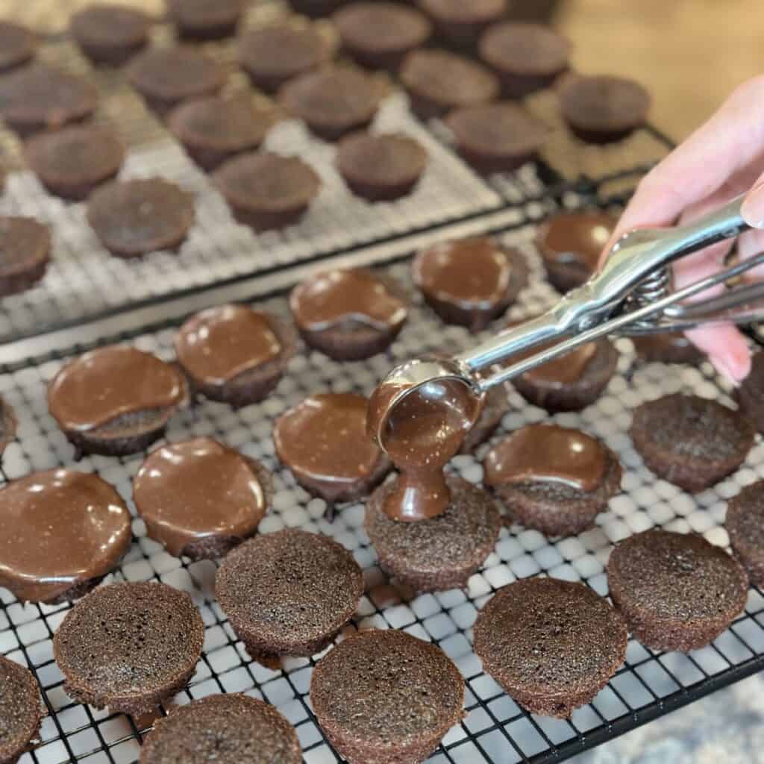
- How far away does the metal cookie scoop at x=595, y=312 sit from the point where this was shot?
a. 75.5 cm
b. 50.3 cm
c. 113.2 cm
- b
